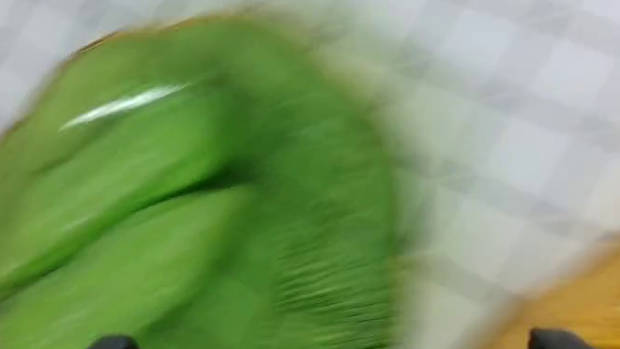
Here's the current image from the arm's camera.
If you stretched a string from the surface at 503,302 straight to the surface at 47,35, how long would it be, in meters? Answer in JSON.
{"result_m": 0.304}

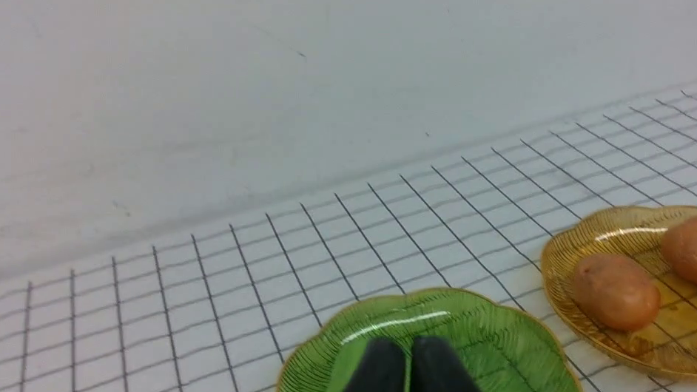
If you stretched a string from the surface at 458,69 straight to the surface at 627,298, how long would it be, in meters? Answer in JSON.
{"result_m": 0.433}

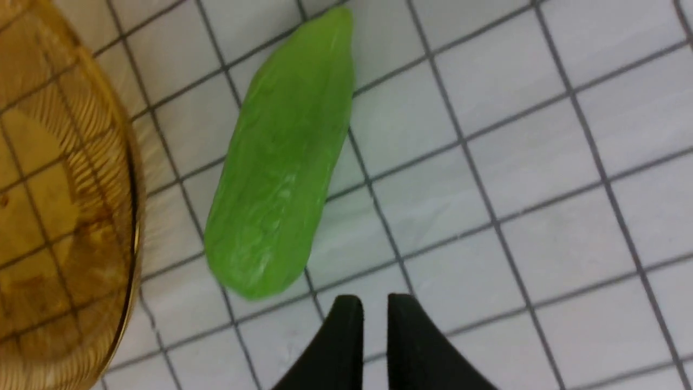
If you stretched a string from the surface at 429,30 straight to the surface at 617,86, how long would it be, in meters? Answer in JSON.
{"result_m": 0.082}

